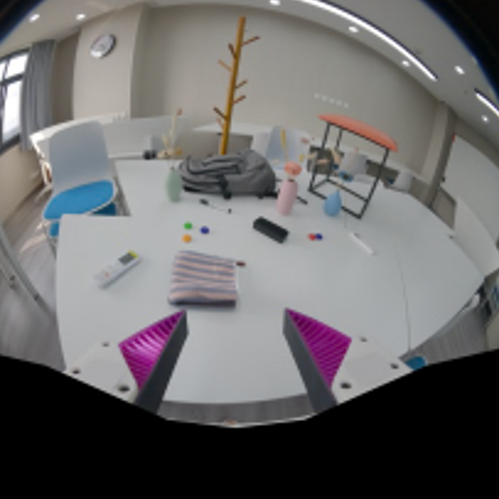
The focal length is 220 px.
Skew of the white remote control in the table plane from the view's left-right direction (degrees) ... 62
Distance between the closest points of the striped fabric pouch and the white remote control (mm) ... 111
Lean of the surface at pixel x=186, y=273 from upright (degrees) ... 85
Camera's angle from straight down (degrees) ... 49
